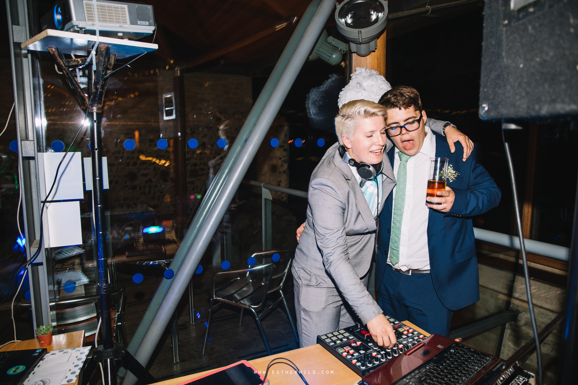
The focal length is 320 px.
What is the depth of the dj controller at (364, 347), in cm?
109.4
